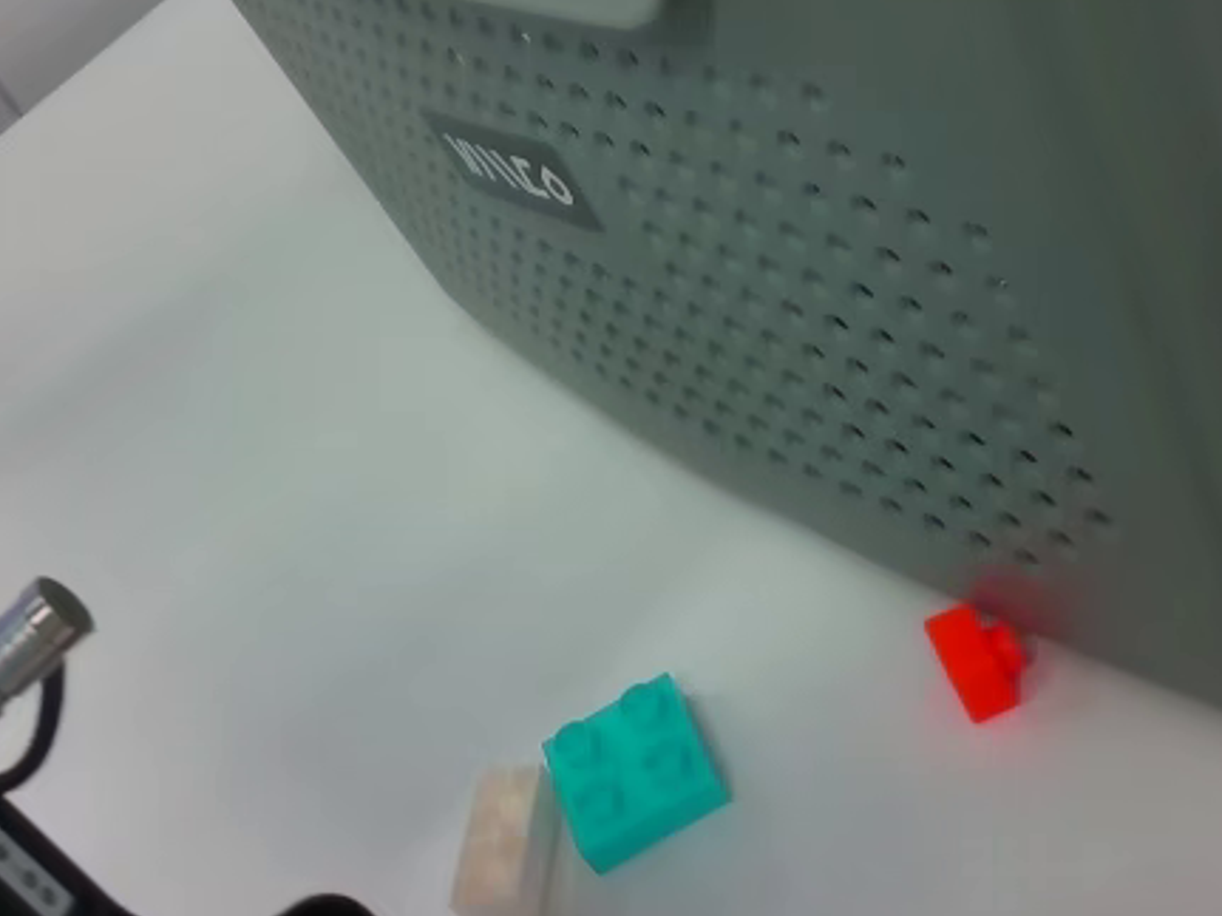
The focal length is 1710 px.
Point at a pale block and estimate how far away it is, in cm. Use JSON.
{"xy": [506, 843], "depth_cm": 35.4}
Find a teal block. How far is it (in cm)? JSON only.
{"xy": [639, 772], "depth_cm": 34.7}
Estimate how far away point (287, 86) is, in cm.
67.7
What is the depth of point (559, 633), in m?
0.399
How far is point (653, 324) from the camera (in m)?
0.339
